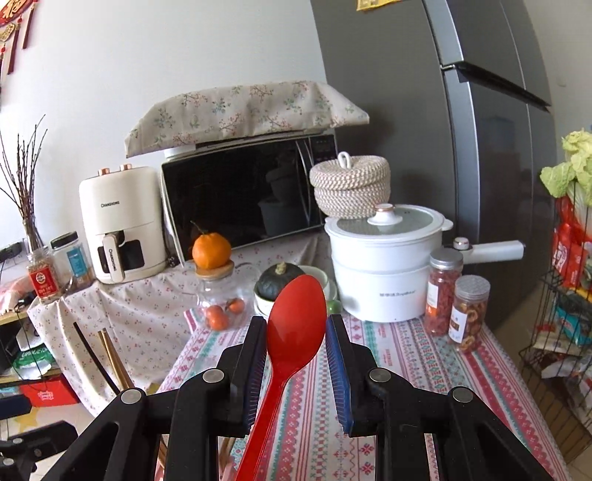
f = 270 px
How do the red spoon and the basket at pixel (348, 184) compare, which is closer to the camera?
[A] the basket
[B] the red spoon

[B]

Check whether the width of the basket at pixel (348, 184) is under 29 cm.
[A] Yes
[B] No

[A]

